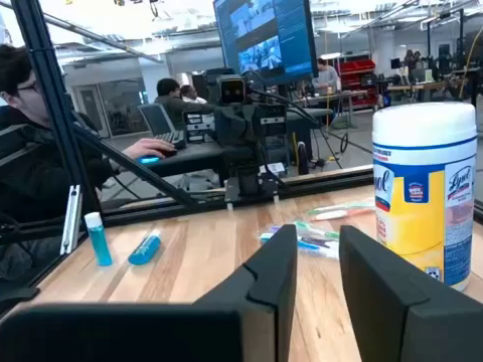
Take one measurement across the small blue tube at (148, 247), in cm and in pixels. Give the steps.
True size ≈ 7.4 cm
Endpoints: (134, 265), (159, 234)
Apparent size = sqrt((159 - 134)^2 + (265 - 234)^2) = 40 px
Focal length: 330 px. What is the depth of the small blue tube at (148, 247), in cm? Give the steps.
Distance = focal length * true size / apparent size = 330 * 7.4 / 40 = 61.0 cm
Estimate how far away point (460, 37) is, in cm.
476.7
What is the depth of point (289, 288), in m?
0.079
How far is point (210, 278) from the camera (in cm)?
48.0
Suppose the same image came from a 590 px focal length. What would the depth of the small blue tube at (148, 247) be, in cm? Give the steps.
Distance = focal length * true size / apparent size = 590 * 7.4 / 40 = 109.2 cm
